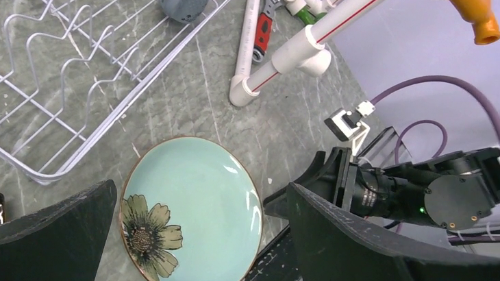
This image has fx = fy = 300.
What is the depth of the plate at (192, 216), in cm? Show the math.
True size ≈ 19.5 cm
Edge pixels: (136, 163), (246, 273)
Size in pixels = √((246 − 136)² + (273 − 163)²) = 156 px
Depth = focal length × true size / size in pixels = 300 × 19.5 / 156 = 37.5 cm
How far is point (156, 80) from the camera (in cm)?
42.6
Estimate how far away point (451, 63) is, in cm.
60.4
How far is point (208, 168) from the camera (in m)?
0.422
